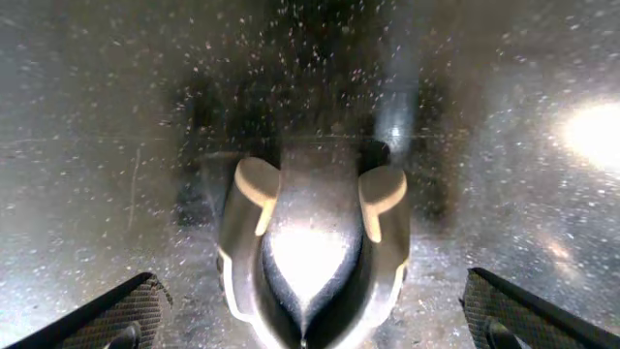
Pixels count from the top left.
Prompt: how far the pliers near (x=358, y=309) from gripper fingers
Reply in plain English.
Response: 0.021 m.

